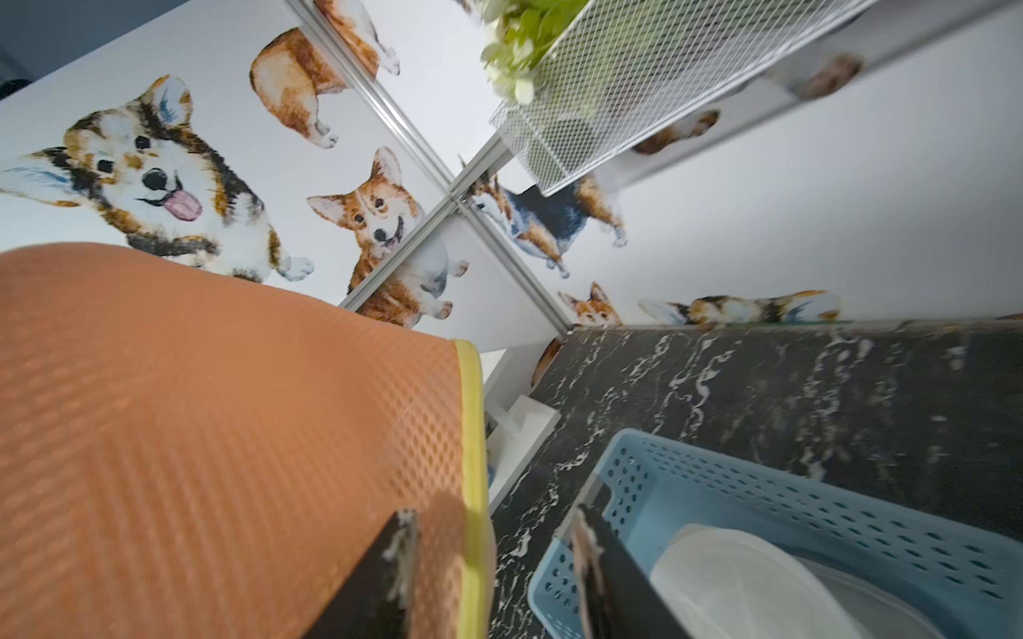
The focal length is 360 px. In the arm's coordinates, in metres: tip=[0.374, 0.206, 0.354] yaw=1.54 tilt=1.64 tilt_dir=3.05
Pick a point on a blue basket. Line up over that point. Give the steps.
Blue basket: pixel (918, 568)
Where the gripper would land: below the picture
Gap right in the picture ≈ 0.129 m
Gap up in the picture ≈ 0.112 m
Picture right, in the arm's axes = (cos(yaw), sin(yaw)) = (cos(1.54), sin(1.54)) = (0.031, 1.000)
Picture up, in the arm's axes = (-sin(yaw), cos(yaw)) = (-1.000, 0.031)
Move = gap right × picture right + gap up × picture up = 0.129 × (0.031, 1.000) + 0.112 × (-1.000, 0.031) = (-0.108, 0.132) m
Target = tip + move = (0.374, 0.206) + (-0.108, 0.132) = (0.266, 0.338) m
Distance to move = √((-0.108)² + 0.132²) = 0.171 m
Lined up before the move (within 0.02 m)? 0.171 ≥ 0.02, so no
